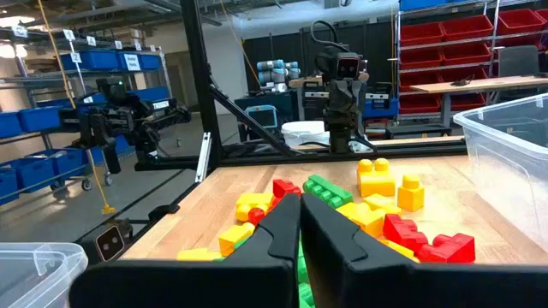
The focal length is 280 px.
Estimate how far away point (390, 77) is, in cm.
428.1
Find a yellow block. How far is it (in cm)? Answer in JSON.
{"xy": [378, 201], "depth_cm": 46.0}
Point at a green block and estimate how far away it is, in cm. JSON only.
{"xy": [330, 192], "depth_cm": 50.9}
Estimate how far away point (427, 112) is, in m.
3.714
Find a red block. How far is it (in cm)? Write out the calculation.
Pixel: (451, 249)
Opposite edges: (421, 247), (474, 248)
Size in the image = sqrt((474 - 421)^2 + (248 - 247)^2) = 53 px
Actual size ≈ 6.4 cm
Depth = focal length * actual size / size in the image = 280 * 6.4 / 53 = 33.8 cm
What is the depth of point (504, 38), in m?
3.742
